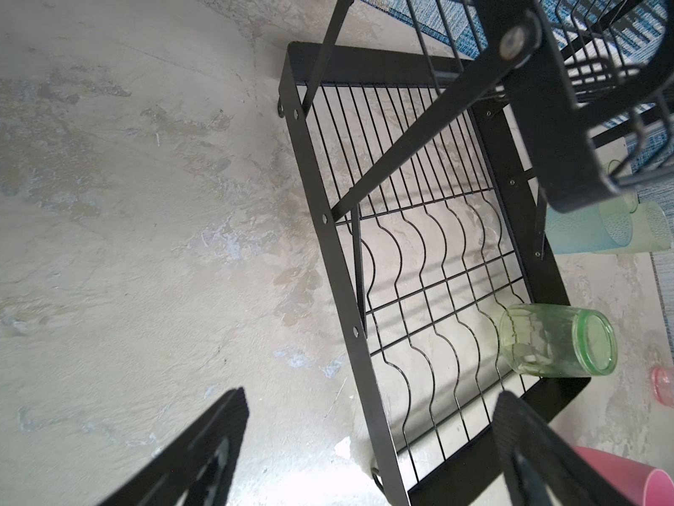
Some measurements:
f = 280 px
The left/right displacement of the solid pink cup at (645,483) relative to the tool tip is 30 cm to the right.
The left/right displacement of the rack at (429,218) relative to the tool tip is 8 cm to the right.
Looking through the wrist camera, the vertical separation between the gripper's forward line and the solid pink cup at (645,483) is 26 cm down.
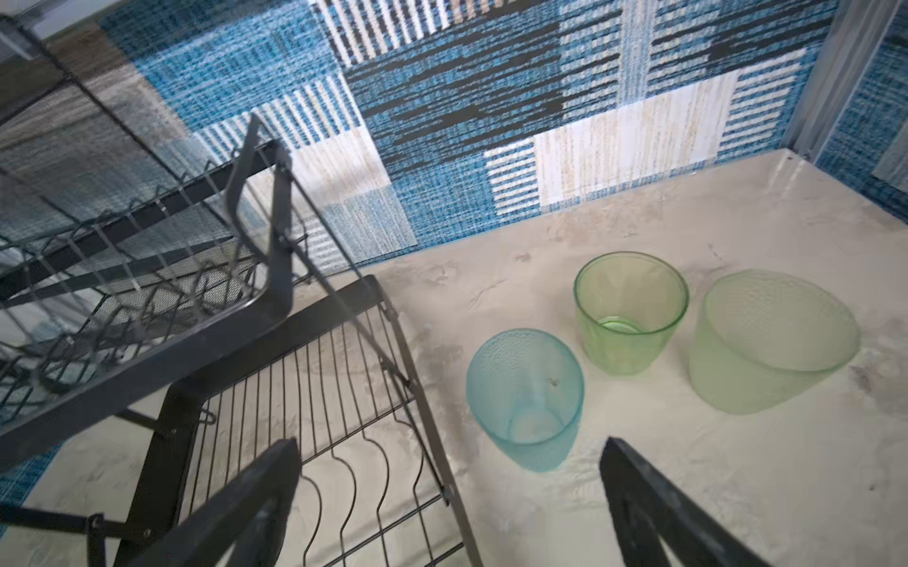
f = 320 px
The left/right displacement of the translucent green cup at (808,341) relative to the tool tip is 26 cm to the right.
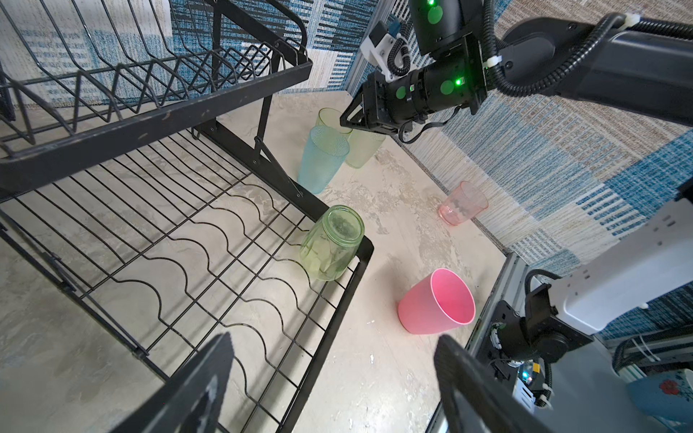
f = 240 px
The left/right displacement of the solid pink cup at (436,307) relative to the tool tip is 15 cm to the right.
